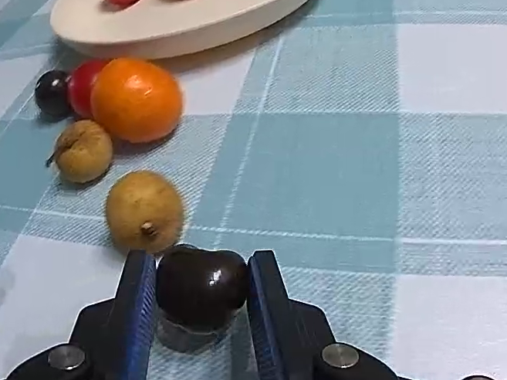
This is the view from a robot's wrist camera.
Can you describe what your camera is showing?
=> A gripper's two fingers are around a dark, shiny round fruit above a blue-and-white checkered cloth, with an orange fruit, brownish fruits, a red fruit, another dark fruit and part of a pale dish beyond it.
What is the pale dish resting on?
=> A checkered tablecloth
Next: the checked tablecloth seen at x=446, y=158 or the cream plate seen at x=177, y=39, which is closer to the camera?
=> The checked tablecloth
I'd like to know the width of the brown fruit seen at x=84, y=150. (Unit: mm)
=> About 28 millimeters
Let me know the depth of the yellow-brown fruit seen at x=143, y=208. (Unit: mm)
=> About 154 millimeters
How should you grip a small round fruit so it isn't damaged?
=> Gently, with light, even pressure
